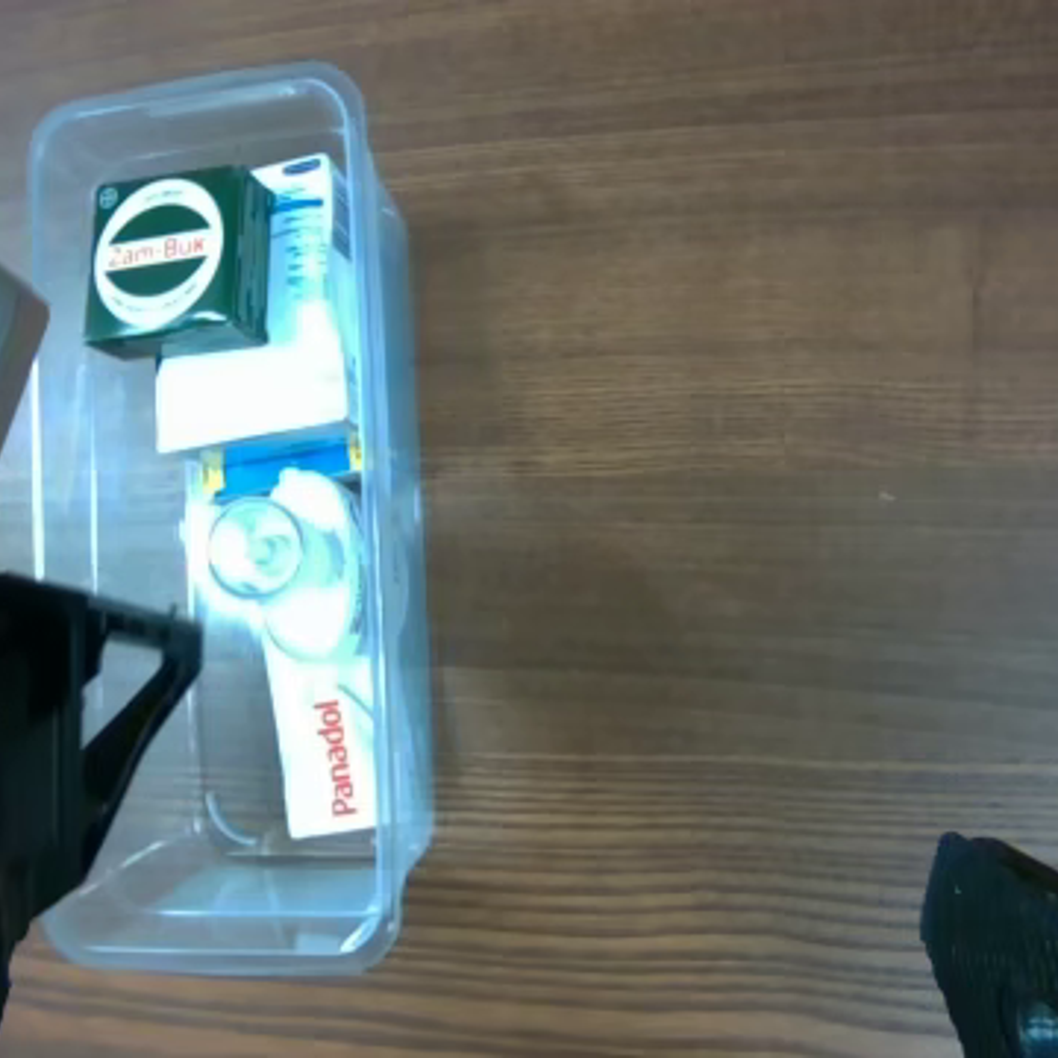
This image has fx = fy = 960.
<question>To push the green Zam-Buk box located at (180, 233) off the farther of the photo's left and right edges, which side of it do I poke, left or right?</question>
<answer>Left</answer>
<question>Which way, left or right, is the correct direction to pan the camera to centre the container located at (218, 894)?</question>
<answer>Left</answer>
